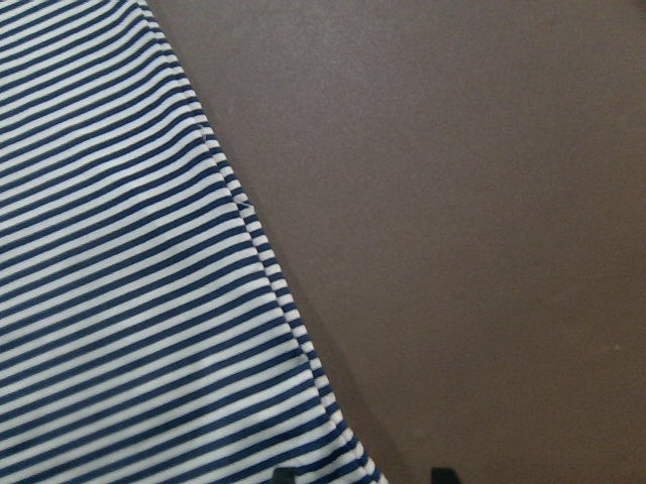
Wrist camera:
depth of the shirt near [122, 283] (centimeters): 18
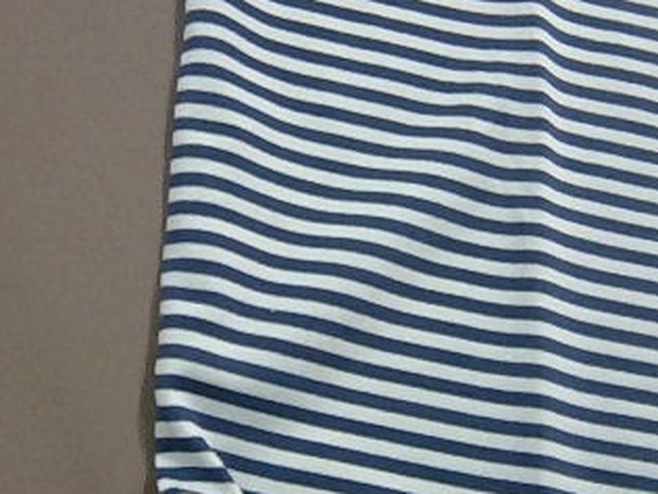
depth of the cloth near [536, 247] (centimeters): 22
